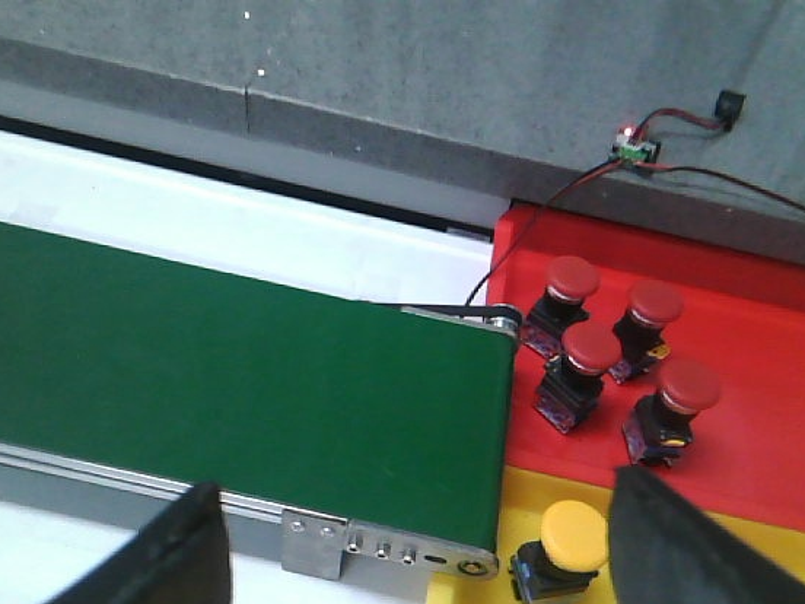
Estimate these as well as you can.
Would shoving the red tray at x=786, y=453 leftward bring it closer to the middle of the picture? yes
Scanning sideways across the image, starting from which edge, right or left, would the yellow button at x=572, y=536 turn up sooner? right
